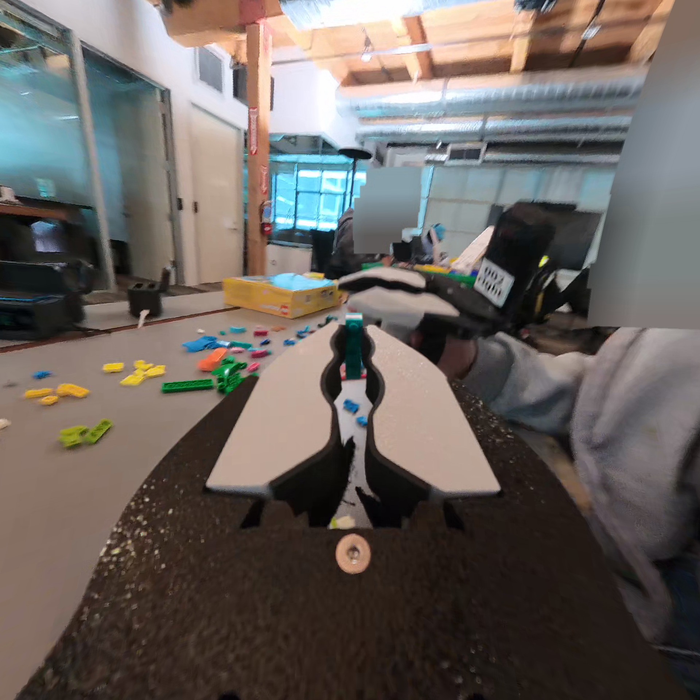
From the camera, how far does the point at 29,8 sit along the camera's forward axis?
96.14 inches

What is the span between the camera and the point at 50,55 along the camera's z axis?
268.5 centimetres

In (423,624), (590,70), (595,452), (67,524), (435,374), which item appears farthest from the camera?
(590,70)

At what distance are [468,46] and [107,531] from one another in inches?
216.67

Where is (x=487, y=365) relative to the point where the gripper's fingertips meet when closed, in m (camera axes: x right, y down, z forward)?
(0.142, 0.026, 0.159)

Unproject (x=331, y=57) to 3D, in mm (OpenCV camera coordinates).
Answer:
(-227, -3673, 3687)

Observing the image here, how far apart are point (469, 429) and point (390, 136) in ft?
20.171

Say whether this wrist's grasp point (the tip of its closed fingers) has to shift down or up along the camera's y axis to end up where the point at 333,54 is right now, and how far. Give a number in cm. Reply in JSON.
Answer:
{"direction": "up", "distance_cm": 384.9}

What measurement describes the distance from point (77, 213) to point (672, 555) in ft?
15.115

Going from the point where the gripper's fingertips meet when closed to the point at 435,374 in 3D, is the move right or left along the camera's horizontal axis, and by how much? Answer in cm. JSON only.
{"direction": "right", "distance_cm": 2.8}

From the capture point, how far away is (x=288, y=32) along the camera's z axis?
3437 millimetres

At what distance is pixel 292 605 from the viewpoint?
0.044 metres

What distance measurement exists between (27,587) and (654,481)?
16.07 inches

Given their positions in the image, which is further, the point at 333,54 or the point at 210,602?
the point at 333,54

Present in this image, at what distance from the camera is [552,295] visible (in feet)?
9.684

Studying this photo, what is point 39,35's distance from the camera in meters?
2.597

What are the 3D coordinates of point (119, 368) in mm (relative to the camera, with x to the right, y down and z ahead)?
(-258, 21, 329)

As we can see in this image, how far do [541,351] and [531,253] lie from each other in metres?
3.665

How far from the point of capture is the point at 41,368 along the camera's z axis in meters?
0.317

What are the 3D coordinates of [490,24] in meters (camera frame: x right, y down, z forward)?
(1.560, -3.612, 3.260)

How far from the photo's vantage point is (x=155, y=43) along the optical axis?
330.2cm

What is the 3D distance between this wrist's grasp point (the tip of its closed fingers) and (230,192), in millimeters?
5587

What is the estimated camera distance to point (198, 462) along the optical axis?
6.8 cm

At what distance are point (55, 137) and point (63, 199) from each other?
1.781ft

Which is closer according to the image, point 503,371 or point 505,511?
point 505,511

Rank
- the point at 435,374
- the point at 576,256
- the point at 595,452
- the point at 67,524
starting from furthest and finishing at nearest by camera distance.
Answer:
the point at 576,256 → the point at 595,452 → the point at 67,524 → the point at 435,374

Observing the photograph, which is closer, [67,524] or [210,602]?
[210,602]
